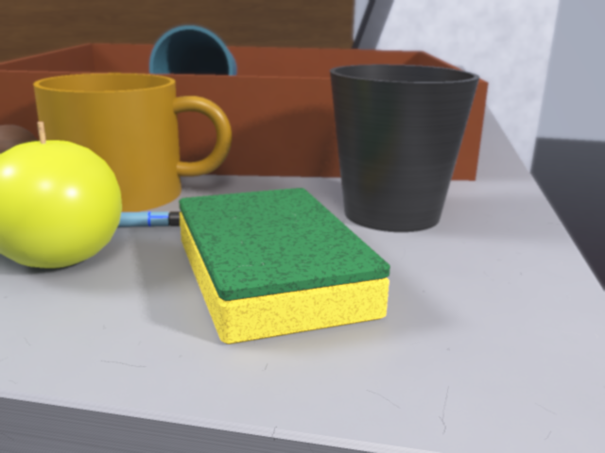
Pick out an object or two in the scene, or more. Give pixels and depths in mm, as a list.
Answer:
- cup [399, 141]: 324 mm
- sponge [279, 264]: 246 mm

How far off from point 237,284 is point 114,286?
8.3cm

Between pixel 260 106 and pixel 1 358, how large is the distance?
0.266 meters

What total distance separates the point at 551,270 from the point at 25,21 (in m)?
3.654

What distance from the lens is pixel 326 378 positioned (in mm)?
217

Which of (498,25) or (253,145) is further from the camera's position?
(498,25)

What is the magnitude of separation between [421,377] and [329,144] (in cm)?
25.7

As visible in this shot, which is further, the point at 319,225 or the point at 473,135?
the point at 473,135

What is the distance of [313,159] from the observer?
450mm

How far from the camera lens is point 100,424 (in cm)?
20.2

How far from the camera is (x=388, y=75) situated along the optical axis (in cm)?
38.7

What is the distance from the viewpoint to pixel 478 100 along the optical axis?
433 mm

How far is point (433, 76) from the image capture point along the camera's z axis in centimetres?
37.9

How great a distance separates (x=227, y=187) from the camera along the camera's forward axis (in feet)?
1.404

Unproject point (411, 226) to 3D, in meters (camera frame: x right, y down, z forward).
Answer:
(0.065, 0.000, 0.352)

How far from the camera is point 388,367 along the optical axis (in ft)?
0.735

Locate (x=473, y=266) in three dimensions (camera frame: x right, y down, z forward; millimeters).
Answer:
(90, 21, 310)

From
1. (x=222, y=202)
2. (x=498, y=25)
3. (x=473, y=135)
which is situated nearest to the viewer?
(x=222, y=202)
